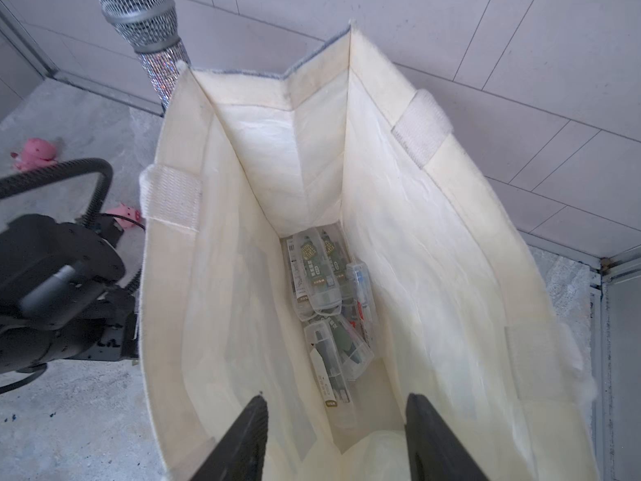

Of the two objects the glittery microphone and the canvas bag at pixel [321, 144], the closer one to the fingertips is the canvas bag.
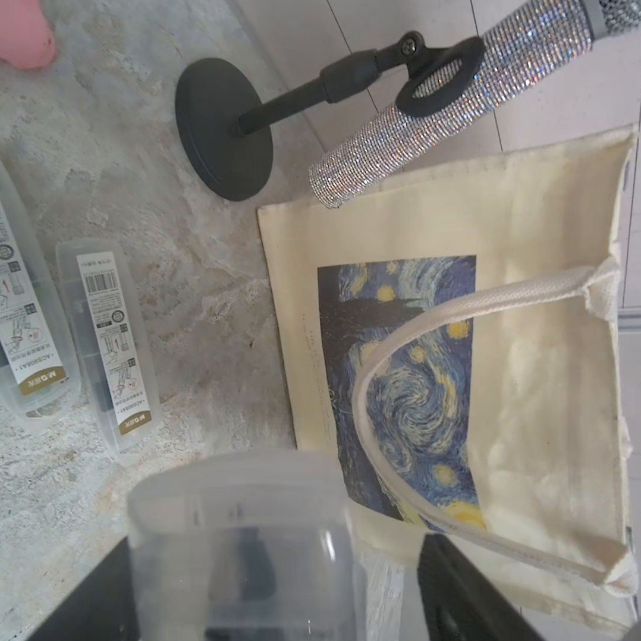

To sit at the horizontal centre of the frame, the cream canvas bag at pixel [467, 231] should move left.
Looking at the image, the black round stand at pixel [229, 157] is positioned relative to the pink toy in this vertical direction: down.
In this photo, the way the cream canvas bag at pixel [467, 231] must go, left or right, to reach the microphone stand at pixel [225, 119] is left.
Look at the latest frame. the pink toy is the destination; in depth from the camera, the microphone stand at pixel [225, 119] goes closer
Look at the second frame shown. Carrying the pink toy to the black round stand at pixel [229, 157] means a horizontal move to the right in the frame.
